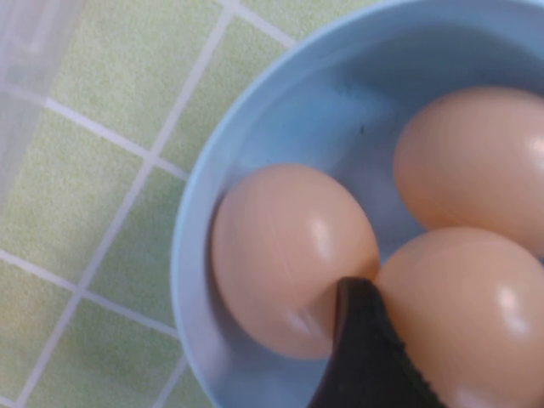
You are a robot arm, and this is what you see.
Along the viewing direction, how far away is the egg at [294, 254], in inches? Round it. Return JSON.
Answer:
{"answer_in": 5}
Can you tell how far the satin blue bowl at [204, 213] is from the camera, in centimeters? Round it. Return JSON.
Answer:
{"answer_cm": 12}
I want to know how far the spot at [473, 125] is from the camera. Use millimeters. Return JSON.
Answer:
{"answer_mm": 115}
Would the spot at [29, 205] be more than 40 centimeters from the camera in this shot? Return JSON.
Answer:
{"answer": false}
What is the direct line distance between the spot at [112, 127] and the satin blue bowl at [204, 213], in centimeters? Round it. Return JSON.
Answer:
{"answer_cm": 5}
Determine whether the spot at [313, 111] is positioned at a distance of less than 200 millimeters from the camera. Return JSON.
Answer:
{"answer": true}
